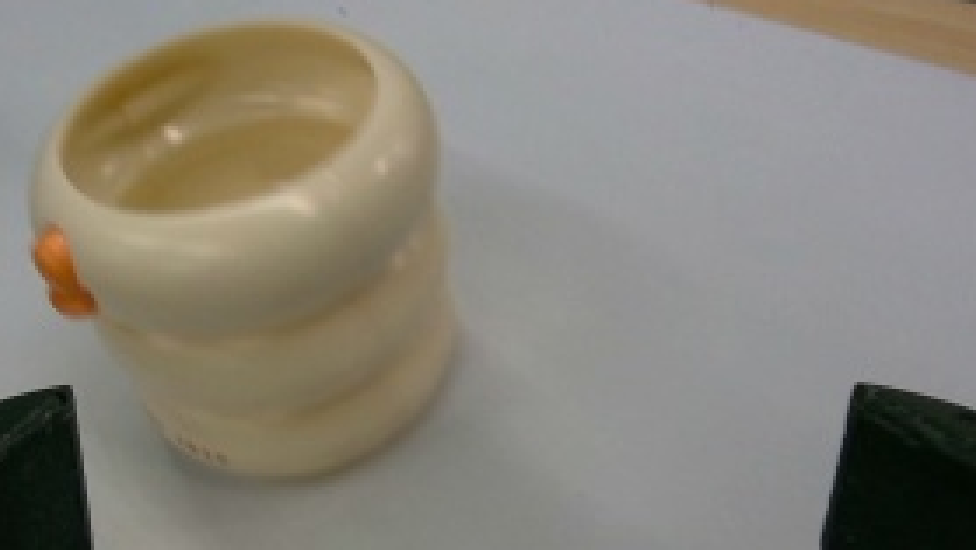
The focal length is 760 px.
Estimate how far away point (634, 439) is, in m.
0.22
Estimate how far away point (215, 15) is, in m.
0.42
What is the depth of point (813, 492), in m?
0.21
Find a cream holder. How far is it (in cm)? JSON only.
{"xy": [243, 225], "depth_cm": 15.7}
